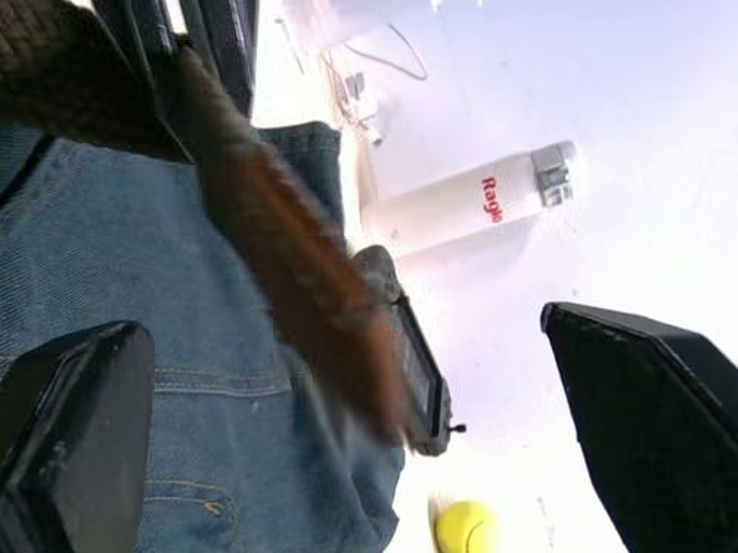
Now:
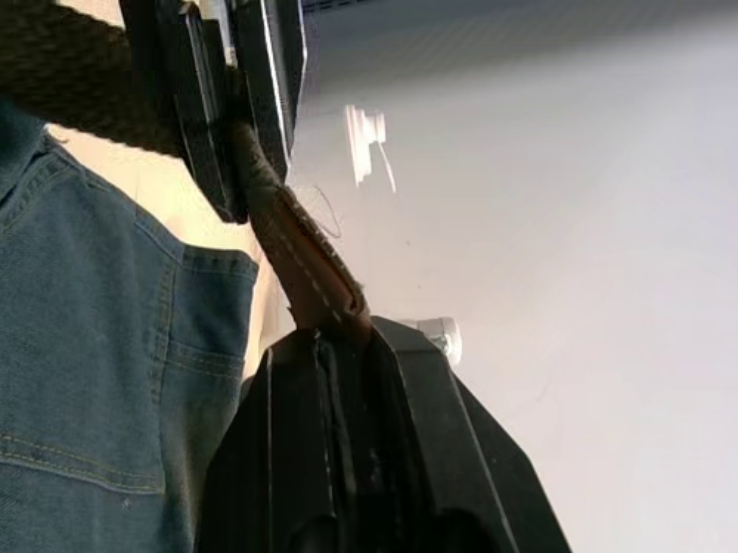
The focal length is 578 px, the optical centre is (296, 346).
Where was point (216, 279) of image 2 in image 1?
[297, 159]
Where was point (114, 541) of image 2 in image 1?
[252, 444]
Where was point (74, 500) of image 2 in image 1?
[204, 413]
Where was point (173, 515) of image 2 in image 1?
[303, 409]
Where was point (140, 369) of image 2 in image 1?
[241, 271]
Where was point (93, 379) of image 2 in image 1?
[195, 292]
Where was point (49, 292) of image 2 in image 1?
[129, 214]
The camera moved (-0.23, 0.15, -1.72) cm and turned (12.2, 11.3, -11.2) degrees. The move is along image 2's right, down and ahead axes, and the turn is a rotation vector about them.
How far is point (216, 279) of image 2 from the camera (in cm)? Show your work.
Same point in image 1: (297, 159)
Lens distortion: small
Corrected for the turn = (297, 159) rotated by (-12.2, -11.3, 11.2) degrees = (208, 279)
Shift in x = 208 − 216 = -8 px, too small to triangulate
Depth ≈ 38.3 cm
